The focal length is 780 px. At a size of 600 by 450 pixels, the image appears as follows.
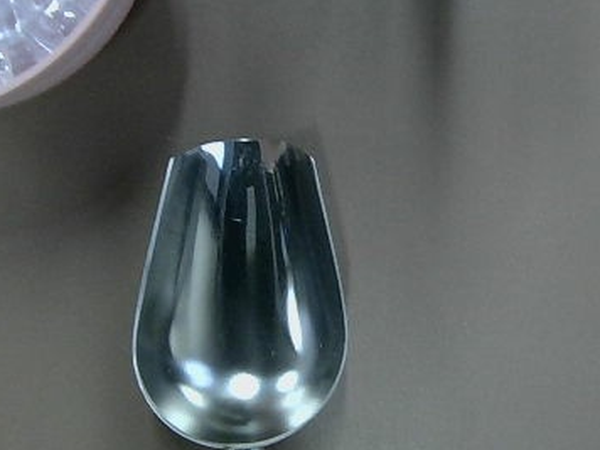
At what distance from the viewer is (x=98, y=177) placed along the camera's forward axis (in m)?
0.41

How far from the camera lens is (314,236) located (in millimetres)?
386

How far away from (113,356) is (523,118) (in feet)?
0.80

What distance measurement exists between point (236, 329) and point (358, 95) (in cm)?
13.4

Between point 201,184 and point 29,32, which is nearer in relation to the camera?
point 29,32

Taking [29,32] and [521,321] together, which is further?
[521,321]

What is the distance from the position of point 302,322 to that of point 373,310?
0.140ft

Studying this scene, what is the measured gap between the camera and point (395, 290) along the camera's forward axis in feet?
1.31

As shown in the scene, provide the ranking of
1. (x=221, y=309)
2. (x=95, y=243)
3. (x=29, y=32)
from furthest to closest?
(x=95, y=243) > (x=221, y=309) > (x=29, y=32)

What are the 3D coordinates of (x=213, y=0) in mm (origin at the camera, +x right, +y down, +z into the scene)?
(-44, -116, 411)

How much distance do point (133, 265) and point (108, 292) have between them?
0.74 inches

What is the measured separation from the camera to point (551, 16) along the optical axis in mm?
395

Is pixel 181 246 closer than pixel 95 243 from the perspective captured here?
Yes

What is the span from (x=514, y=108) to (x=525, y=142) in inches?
0.72

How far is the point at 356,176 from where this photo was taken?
0.40m

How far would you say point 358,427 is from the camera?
0.40 meters

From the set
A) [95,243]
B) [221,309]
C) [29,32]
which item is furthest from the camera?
[95,243]

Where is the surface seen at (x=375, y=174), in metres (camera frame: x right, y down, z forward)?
(0.039, -0.026, 0.402)

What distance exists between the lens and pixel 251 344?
378 millimetres

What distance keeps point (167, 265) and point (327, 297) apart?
78 millimetres

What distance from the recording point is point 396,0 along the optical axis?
402 millimetres

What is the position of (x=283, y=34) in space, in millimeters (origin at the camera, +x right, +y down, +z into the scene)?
(-8, -99, 407)

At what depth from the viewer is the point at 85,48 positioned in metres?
0.34
